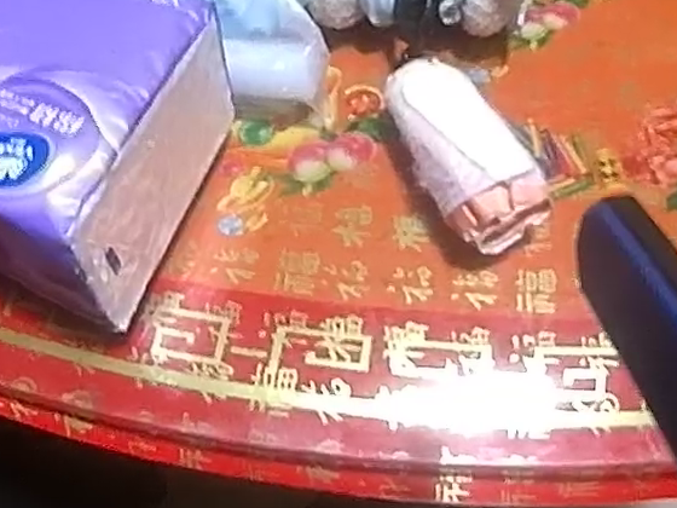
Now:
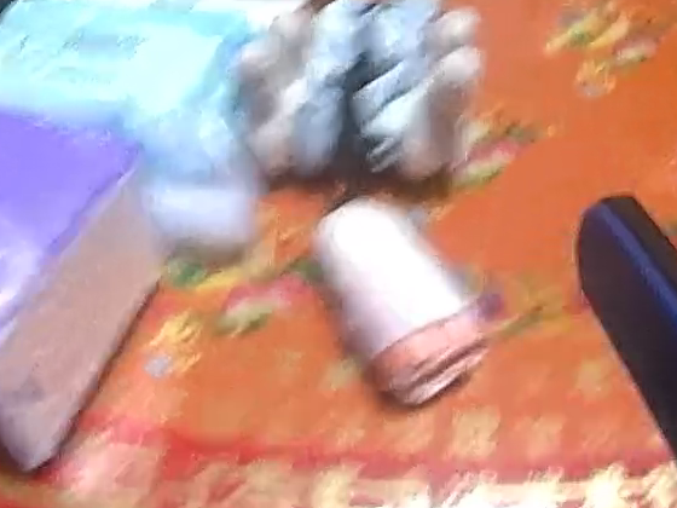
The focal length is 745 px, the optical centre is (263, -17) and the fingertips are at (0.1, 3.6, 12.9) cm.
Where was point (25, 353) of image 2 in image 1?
[109, 220]
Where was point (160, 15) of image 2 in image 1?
out of view
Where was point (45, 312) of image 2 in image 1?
[127, 178]
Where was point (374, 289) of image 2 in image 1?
[444, 146]
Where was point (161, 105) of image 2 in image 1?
out of view
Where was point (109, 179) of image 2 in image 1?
[185, 38]
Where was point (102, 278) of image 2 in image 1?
[179, 140]
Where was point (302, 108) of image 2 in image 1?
out of view
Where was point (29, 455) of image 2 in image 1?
[110, 322]
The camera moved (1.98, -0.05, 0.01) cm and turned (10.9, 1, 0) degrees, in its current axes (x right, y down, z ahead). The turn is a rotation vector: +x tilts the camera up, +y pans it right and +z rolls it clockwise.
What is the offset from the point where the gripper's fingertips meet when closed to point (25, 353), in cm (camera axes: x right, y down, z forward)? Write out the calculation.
Match in image 1: (109, 220)
Lens distortion: too large to triangulate
Depth by eye ≈ 17.7 cm
Right of the camera ≈ -6.5 cm
Down from the camera ≈ 10.1 cm
From the fingertips = (right, down, depth) - fingertips = (-6.5, 10.1, 17.7) - (0.1, 3.6, 12.9) = (-6.6, 6.5, 4.8) cm
Between the fingers? no
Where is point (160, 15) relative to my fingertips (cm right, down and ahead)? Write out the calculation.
Match in image 1: out of view, so can't triangulate
Depth by eye ≈ 33.9 cm
Right of the camera = (x - centre x) * depth / focal length = (160 - 263) * 33.9 / 745 = -4.7 cm
Down from the camera = (y - centre y) * depth / focal length = (15 - (-17)) * 33.9 / 745 = 1.5 cm
From the fingertips = (right, down, depth) - fingertips = (-4.7, 1.5, 33.9) - (0.1, 3.6, 12.9) = (-4.8, -2.1, 21.0) cm
Between the fingers? no
